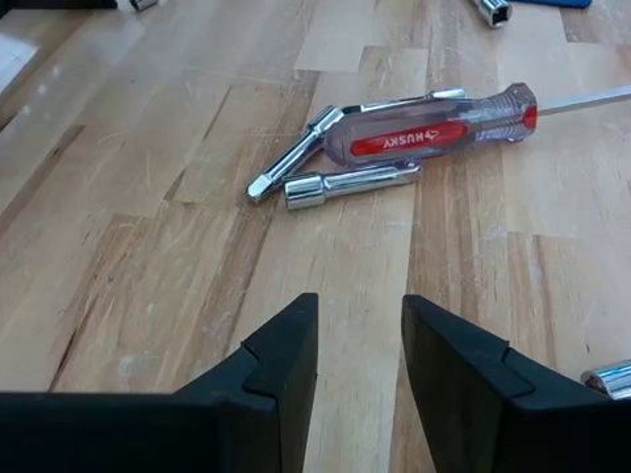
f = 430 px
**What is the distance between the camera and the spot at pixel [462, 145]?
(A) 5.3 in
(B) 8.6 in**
(B)

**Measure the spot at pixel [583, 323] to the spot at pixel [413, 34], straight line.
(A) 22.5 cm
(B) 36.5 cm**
(A)

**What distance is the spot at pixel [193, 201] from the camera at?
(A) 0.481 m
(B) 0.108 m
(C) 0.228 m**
(C)

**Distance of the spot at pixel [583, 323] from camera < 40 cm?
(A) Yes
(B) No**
(A)

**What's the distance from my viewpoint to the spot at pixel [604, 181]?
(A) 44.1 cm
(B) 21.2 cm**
(B)

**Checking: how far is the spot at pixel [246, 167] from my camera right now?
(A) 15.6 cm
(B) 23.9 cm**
(B)

